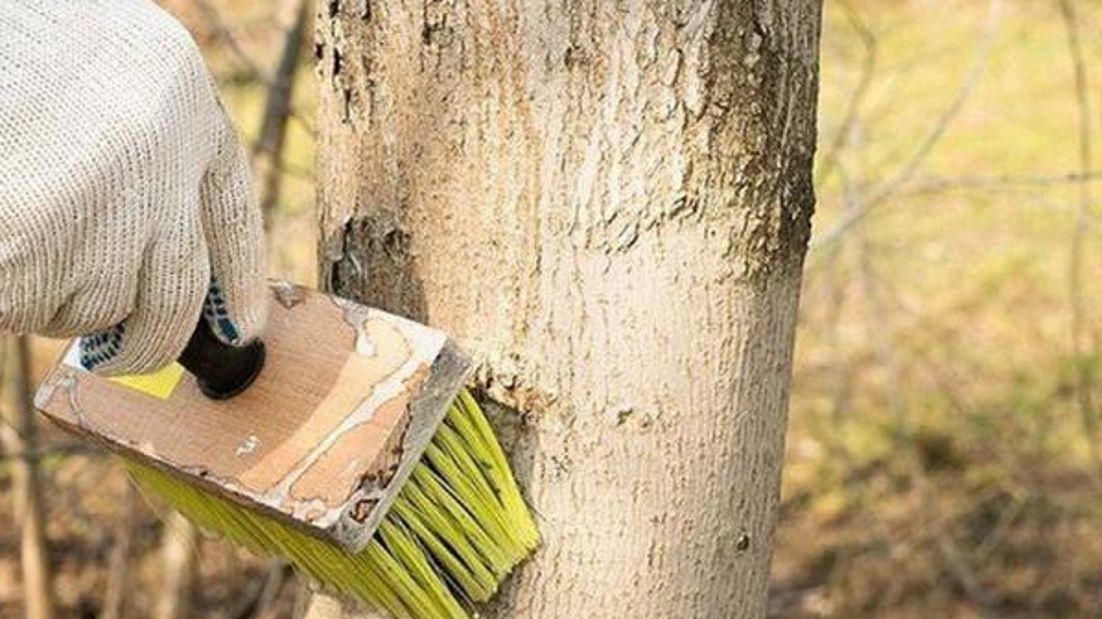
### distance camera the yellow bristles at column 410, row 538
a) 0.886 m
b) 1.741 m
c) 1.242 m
a) 0.886 m

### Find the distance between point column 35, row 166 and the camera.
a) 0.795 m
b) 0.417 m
a) 0.795 m

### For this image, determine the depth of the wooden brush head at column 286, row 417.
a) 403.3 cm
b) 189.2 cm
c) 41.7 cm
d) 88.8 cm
d) 88.8 cm

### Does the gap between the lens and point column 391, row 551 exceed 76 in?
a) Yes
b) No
b) No

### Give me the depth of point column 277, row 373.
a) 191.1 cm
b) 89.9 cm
b) 89.9 cm

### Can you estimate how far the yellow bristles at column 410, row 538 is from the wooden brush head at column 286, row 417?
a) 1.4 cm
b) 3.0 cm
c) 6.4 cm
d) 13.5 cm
c) 6.4 cm

